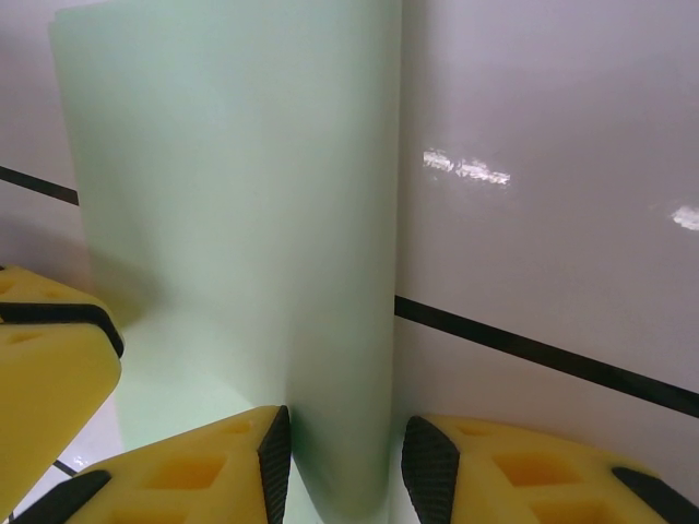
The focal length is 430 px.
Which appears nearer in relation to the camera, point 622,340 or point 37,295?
point 622,340

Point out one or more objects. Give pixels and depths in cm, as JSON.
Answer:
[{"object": "sheet", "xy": [240, 218], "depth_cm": 8.7}]

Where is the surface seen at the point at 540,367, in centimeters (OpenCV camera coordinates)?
(3.2, 1.7, 7.3)

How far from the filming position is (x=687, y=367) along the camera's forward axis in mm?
64

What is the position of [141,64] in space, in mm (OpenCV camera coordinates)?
(-43, -42, 88)

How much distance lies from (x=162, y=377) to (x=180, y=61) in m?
0.077

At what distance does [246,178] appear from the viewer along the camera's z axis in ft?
0.276

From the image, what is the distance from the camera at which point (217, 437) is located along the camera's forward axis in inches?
2.92

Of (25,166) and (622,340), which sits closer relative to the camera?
(622,340)

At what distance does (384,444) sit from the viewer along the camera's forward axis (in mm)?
88

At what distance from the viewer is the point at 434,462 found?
7.9cm

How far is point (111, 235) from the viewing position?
10.7cm

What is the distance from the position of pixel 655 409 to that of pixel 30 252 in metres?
0.155

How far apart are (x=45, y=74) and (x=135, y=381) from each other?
8.1cm

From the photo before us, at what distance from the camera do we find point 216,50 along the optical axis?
3.13 inches

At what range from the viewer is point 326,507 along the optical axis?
99 millimetres

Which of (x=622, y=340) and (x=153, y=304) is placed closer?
(x=622, y=340)
